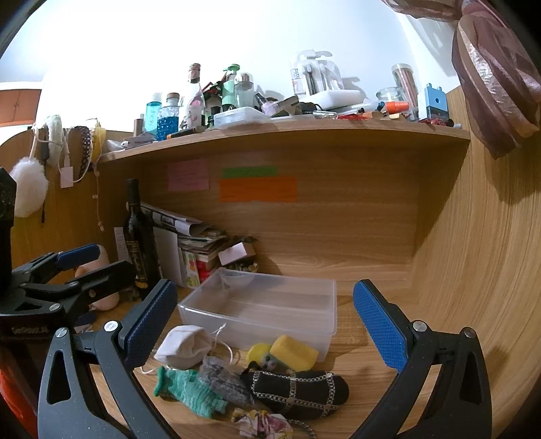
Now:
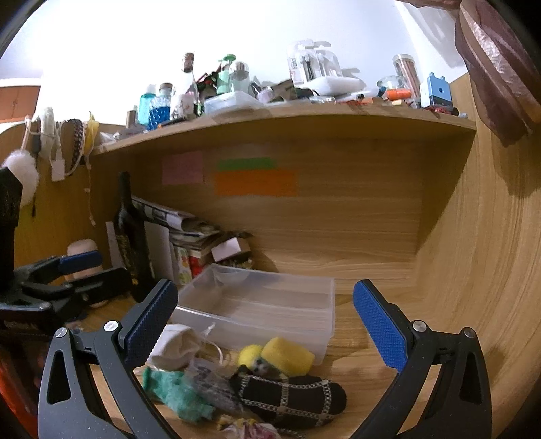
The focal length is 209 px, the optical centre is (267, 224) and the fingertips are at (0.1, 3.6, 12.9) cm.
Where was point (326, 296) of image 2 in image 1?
[328, 297]
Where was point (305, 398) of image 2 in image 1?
[311, 390]
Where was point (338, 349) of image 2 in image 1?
[339, 347]
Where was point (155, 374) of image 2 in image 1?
[169, 372]
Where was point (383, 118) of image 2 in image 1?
[381, 131]
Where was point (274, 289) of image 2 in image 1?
[278, 291]
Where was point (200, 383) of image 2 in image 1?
[214, 379]
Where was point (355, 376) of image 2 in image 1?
[357, 372]
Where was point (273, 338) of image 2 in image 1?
[280, 336]
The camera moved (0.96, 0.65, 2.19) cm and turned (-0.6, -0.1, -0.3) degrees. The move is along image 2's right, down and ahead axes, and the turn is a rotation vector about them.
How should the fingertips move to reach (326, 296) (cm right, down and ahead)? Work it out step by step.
Match in image 1: (328, 297)
Lens distortion: small
Without the rotation = (328, 297) rotated by (0.6, 0.1, 0.3) degrees = (328, 295)
Disparity in x = 328 − 326 = 2 px, too small to triangulate
Depth by eye ≈ 35.7 cm
Right of the camera ≈ 10.7 cm
Down from the camera ≈ 13.1 cm
From the fingertips = (right, down, depth) − fingertips = (10.7, 13.1, 35.7) − (0.1, 3.6, 12.9) = (10.6, 9.5, 22.8) cm
Between the fingers? no
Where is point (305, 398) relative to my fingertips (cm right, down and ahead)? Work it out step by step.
Match in image 1: (311, 390)
Lens distortion: too large to triangulate
Depth by eye ≈ 15.7 cm
Right of the camera ≈ 3.9 cm
Down from the camera ≈ 17.9 cm
From the fingertips = (right, down, depth) − fingertips = (3.9, 17.9, 15.7) − (0.1, 3.6, 12.9) = (3.8, 14.3, 2.8) cm
Between the fingers? no
